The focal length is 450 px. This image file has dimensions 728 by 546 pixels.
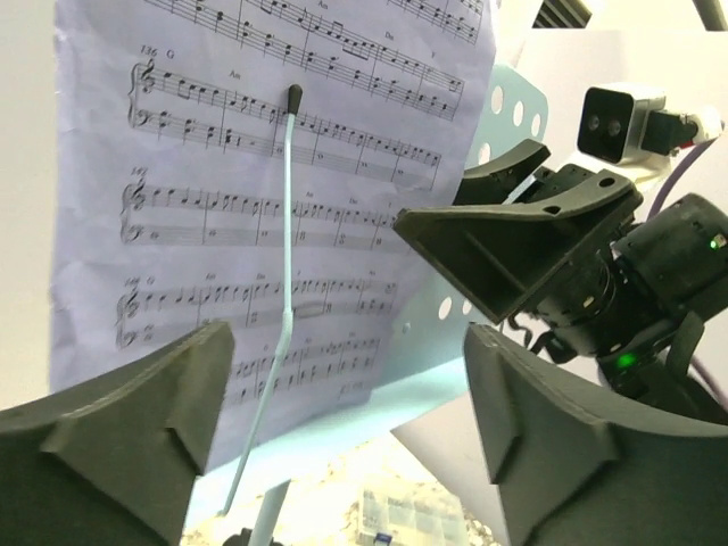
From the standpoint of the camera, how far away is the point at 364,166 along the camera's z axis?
249 millimetres

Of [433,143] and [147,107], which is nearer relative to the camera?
[147,107]

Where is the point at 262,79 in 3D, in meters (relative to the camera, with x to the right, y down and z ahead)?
(-0.045, -0.086, 0.190)

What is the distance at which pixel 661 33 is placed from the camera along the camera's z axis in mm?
736

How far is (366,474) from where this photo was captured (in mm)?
920

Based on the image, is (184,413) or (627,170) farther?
(627,170)

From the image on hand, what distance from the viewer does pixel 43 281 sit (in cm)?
55.8

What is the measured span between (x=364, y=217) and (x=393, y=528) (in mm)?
687

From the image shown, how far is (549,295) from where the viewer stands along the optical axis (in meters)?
0.28

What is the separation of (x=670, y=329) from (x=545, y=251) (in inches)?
4.95

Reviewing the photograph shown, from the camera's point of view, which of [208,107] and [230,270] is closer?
[208,107]

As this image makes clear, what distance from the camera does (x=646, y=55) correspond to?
2.459 feet

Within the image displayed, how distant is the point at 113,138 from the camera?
0.15 metres

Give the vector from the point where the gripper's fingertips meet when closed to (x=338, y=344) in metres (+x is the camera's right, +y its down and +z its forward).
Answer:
(-0.012, 0.022, 0.129)

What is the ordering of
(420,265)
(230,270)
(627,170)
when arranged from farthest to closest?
(420,265) > (627,170) > (230,270)

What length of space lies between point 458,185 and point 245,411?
0.19 m

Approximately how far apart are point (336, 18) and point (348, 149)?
6.1 centimetres

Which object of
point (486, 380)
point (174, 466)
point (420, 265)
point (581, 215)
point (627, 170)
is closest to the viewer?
point (174, 466)

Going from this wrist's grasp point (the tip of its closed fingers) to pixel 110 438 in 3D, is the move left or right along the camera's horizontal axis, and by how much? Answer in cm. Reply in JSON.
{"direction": "left", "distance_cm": 4.0}

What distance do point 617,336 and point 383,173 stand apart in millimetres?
197

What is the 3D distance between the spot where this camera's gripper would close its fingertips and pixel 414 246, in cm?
9.3

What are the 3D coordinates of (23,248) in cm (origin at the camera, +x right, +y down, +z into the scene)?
(-41.4, -3.6, 52.9)

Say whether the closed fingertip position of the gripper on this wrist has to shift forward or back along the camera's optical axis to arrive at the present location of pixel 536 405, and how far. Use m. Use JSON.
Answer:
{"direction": "back", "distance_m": 0.058}

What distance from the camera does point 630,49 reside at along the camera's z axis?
771 mm

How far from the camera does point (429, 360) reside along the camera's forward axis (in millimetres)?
387

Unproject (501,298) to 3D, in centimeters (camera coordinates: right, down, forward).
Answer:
(7.4, 1.1, 24.6)

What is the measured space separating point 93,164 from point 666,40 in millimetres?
895
